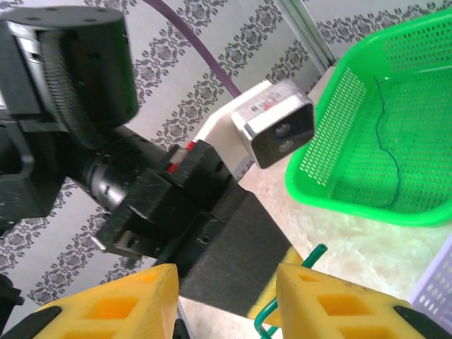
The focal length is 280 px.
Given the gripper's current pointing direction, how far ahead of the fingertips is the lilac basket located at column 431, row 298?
5.5 in along the approach axis.

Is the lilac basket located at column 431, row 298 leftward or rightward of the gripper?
It's right for the lilac basket located at column 431, row 298.

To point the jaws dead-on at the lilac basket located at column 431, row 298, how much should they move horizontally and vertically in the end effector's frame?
You'd move 8.7 in to the right and 7.1 in down.

